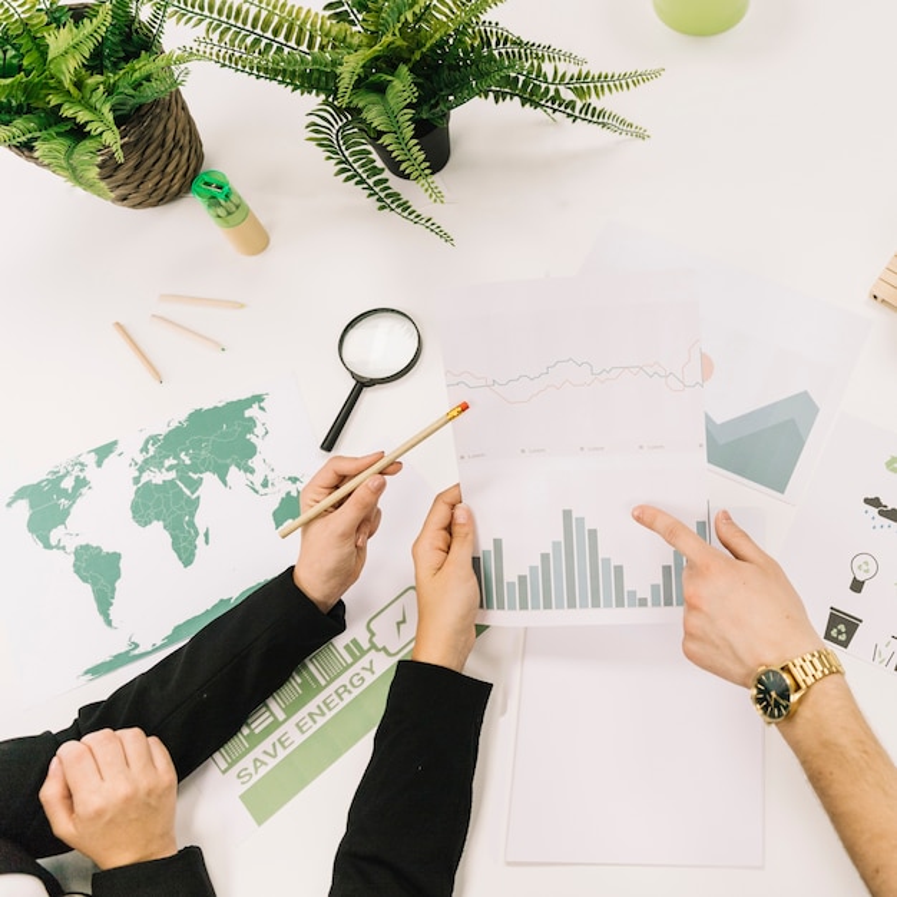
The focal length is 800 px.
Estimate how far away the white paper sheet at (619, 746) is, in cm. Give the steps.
Edge pixels: (515, 746), (763, 746)
True span across the line of sight ≈ 29.1 cm
Span in pixels = 763 - 515 = 248 px
Depth = focal length × true span / span in pixels = 800 × 29.1 / 248 = 93.9 cm
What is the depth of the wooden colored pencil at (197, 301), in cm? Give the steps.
Edge pixels: (158, 297), (246, 306)
True span across the line of sight ≈ 12.9 cm
Span in pixels = √((246 - 158)² + (306 - 297)²) = 88 px
Depth = focal length × true span / span in pixels = 800 × 12.9 / 88 = 117.3 cm
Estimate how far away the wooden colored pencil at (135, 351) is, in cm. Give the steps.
Edge pixels: (114, 322), (162, 383)
True span across the line of sight ≈ 11.3 cm
Span in pixels = √((162 - 114)² + (383 - 322)²) = 78 px
Depth = focal length × true span / span in pixels = 800 × 11.3 / 78 = 115.9 cm
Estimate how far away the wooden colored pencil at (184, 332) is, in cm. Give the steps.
Edge pixels: (152, 314), (224, 349)
True span across the line of sight ≈ 11.7 cm
Span in pixels = √((224 - 152)² + (349 - 314)²) = 80 px
Depth = focal length × true span / span in pixels = 800 × 11.7 / 80 = 117.0 cm
